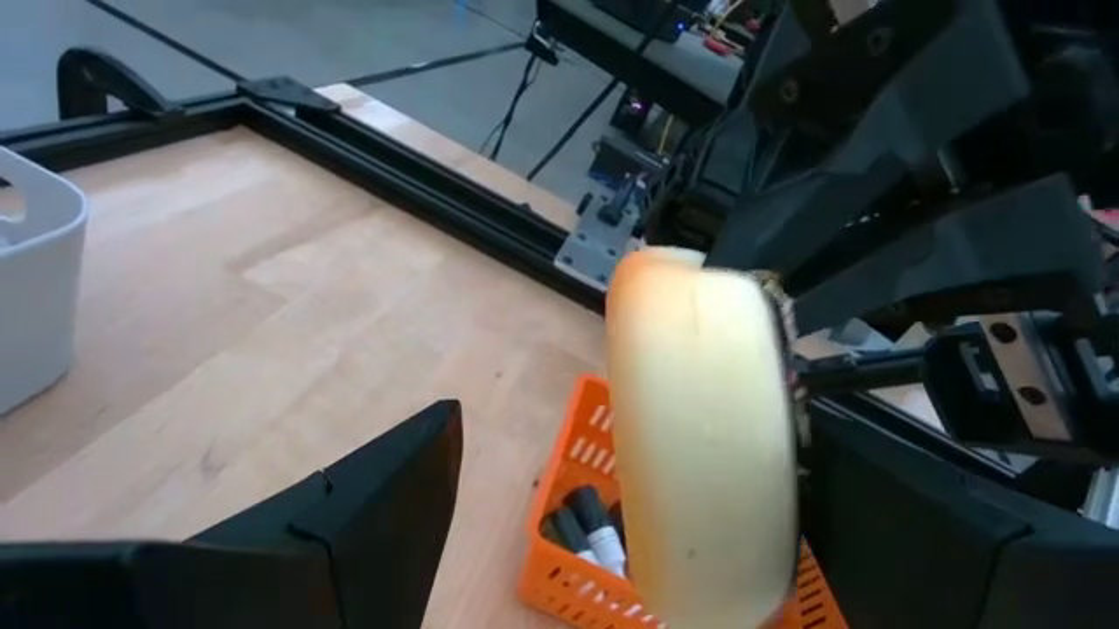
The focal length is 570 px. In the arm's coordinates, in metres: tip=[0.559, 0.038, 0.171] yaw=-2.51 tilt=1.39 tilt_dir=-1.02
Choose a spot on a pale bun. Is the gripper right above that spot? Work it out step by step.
Pale bun: pixel (705, 435)
Going straight down, the gripper lands at: (616, 418)
Offset right in the image ≈ 0.007 m
Offset up in the image ≈ -0.016 m
Image right, in the arm's axes = (cos(yaw), sin(yaw)) = (cos(-2.51), sin(-2.51)) = (-0.807, -0.590)
Image up, in the arm's axes = (-sin(yaw), cos(yaw)) = (0.590, -0.807)
Move = offset right × image right + offset up × image up = 0.007 × (-0.807, -0.590) + (-0.016) × (0.590, -0.807) = (-0.015, 0.009) m
Target = tip + move = (0.559, 0.038) + (-0.015, 0.009) = (0.544, 0.047) m
Length of the move = √((-0.015)² + 0.009²) = 0.017 m
Lined up (within 0.02 m)? 0.017 < 0.02, so yes
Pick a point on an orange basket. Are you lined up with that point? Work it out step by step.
Orange basket: pixel (569, 587)
Going straight down, the gripper lands at: (616, 418)
Offset right in the image ≈ 0.047 m, after correcting for the viewing angle (in raw pixels, the point is left of the landing spot)
Offset up in the image ≈ 0.055 m, after correcting for the viewing angle (in raw pixels, the point is below the landing spot)
Image right, in the arm's axes = (cos(yaw), sin(yaw)) = (cos(-2.51), sin(-2.51)) = (-0.807, -0.590)
Image up, in the arm's axes = (-sin(yaw), cos(yaw)) = (0.590, -0.807)
Move = offset right × image right + offset up × image up = 0.047 × (-0.807, -0.590) + 0.055 × (0.590, -0.807) = (-0.005, -0.072) m
Target = tip + move = (0.559, 0.038) + (-0.005, -0.072) = (0.554, -0.034) m
Length of the move = √((-0.005)² + (-0.072)²) = 0.072 m
Lined up (within 0.02 m)? 0.072 ≥ 0.02, so no
